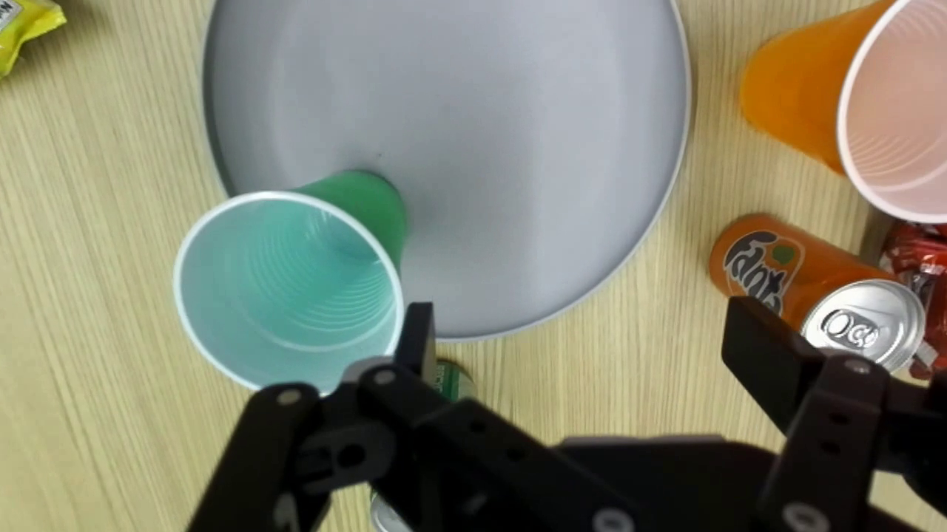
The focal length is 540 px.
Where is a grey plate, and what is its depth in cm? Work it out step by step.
Pixel: (473, 133)
Edges: (218, 170), (677, 170)
Size in pixels = 677 - 218 = 459 px
Actual size ≈ 26.7 cm
Depth = focal length × actual size / size in pixels = 540 × 26.7 / 459 = 31.4 cm
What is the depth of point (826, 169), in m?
0.318
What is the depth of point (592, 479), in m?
0.077
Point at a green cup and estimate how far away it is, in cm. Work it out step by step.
Pixel: (289, 288)
Edges: (174, 287), (398, 295)
Size in pixels = √((398 - 174)² + (295 - 287)²) = 224 px
Actual size ≈ 10.3 cm
Depth = focal length × actual size / size in pixels = 540 × 10.3 / 224 = 24.8 cm
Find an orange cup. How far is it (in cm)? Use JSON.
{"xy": [799, 89], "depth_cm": 23.4}
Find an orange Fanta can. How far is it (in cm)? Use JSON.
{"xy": [769, 262], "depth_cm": 27.6}
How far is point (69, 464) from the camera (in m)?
0.389
